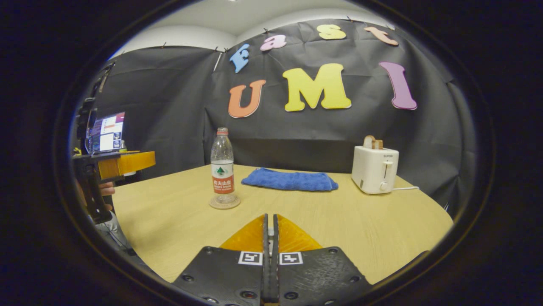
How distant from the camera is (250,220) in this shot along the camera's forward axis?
0.856 ft

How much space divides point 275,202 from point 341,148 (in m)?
0.432

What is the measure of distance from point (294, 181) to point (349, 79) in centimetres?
62.3

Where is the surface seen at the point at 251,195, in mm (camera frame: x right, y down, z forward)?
(-66, 136, 399)

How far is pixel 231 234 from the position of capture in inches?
8.07

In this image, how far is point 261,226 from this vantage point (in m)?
0.110

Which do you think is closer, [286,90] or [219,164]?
[219,164]

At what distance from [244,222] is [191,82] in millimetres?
1317

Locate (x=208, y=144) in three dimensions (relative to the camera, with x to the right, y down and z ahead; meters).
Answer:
(-0.526, -0.113, 1.015)

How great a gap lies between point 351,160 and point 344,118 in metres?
0.228

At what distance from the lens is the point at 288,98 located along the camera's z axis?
2.298 ft

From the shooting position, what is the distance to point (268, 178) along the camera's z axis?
513mm

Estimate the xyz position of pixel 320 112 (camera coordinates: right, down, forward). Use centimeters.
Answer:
(23.9, -24.7, 61.6)

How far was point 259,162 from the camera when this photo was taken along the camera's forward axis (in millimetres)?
827

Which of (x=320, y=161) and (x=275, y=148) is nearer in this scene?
(x=320, y=161)

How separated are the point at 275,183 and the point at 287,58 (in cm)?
87.7

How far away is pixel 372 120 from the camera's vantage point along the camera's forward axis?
472 mm

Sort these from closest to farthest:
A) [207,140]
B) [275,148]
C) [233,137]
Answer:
[275,148] → [233,137] → [207,140]

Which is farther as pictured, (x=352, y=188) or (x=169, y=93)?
(x=169, y=93)

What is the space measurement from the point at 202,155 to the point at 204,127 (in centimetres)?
26.7

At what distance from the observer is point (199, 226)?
0.213 meters

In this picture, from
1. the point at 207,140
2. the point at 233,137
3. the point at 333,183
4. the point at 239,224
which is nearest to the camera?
the point at 239,224

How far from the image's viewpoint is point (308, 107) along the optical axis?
64.9cm
